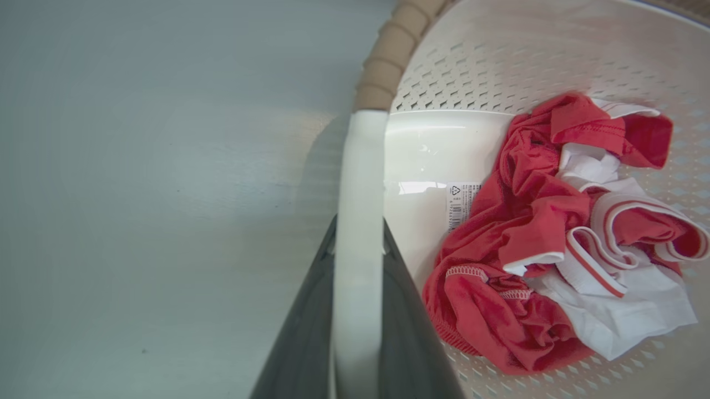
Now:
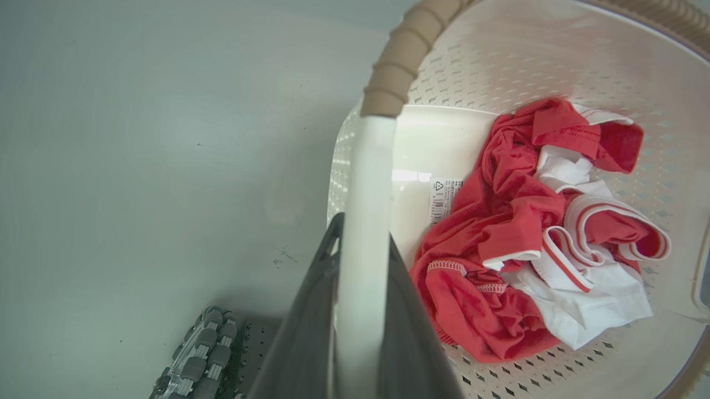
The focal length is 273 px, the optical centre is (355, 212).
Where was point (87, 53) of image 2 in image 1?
out of view
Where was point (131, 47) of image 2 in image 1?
[62, 213]
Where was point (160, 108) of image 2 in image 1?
[113, 301]
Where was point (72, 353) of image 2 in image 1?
out of view
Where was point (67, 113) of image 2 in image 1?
out of view
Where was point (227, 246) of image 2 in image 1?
out of view
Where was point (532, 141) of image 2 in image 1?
moved
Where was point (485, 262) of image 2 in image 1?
moved
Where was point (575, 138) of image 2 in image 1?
moved
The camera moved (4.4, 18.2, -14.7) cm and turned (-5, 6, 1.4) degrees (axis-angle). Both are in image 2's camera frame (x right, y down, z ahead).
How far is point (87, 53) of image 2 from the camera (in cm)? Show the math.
Same point in image 1: out of view, so can't triangulate
Depth ≈ 27.9 cm
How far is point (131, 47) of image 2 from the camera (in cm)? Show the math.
Same point in image 1: (62, 213)
Lens distortion: too large to triangulate
Depth ≈ 30.0 cm
